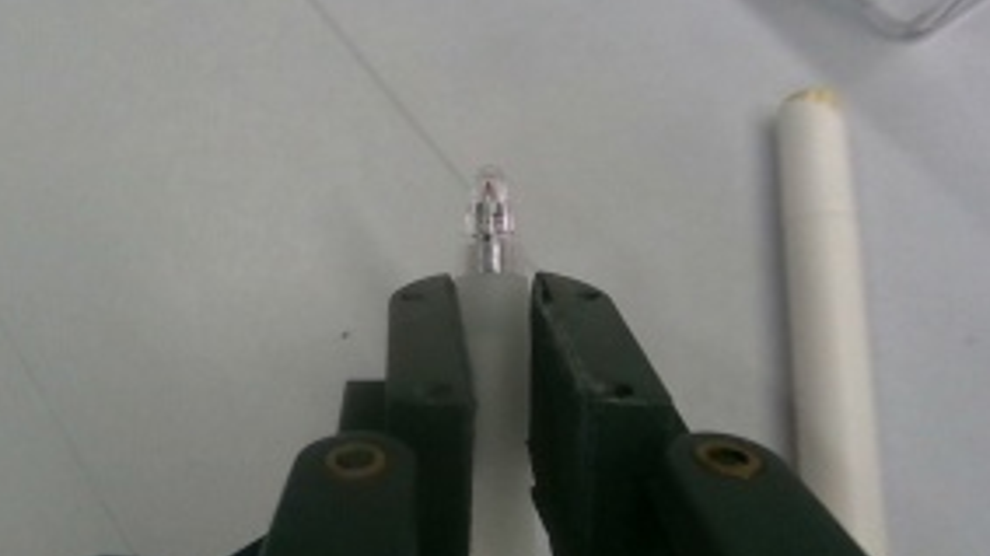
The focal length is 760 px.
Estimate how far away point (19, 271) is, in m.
0.15
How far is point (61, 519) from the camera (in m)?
0.14
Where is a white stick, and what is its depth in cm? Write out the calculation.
Position in the image: (827, 319)
Edge pixels: (790, 331), (867, 325)
Size in pixels = √((867 − 790)² + (331 − 325)²) = 77 px
Physical size ≈ 1.4 cm
Distance = focal length × physical size / size in pixels = 760 × 1.4 / 77 = 13.8 cm
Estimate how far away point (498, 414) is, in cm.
9.0
